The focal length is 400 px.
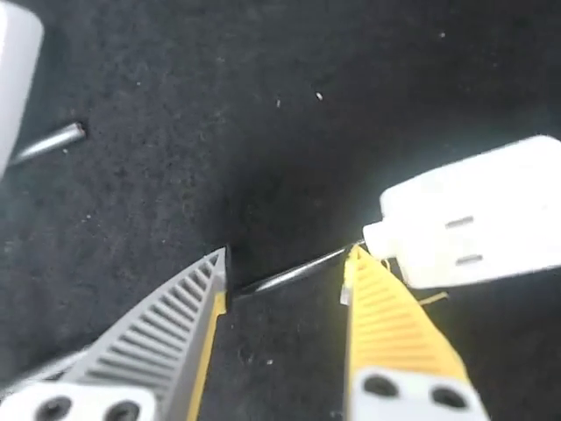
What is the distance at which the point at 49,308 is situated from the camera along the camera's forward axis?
14.4 cm

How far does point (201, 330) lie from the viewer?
0.324 feet

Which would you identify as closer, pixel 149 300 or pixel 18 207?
pixel 149 300

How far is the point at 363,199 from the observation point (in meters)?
0.132

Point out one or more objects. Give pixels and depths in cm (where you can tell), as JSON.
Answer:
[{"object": "matte black counter", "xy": [262, 105], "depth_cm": 12.2}, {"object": "thin dark cord", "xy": [289, 276]}]

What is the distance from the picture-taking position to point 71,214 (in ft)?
0.437

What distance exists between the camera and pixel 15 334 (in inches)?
5.79

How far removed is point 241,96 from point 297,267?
0.060 metres

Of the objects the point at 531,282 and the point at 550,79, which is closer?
the point at 550,79

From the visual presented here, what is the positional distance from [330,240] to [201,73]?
0.223 feet

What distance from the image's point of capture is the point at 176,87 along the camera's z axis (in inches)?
4.74

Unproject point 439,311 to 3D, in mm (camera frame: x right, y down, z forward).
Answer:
(60, 38, 143)

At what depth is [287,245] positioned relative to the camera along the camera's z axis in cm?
13.7

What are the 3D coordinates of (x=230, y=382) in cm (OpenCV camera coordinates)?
(-1.5, 6.8, 15.3)

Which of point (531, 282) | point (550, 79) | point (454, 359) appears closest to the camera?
point (454, 359)

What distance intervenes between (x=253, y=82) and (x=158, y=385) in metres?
0.085

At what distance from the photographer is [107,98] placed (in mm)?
122

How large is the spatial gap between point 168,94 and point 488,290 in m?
0.126
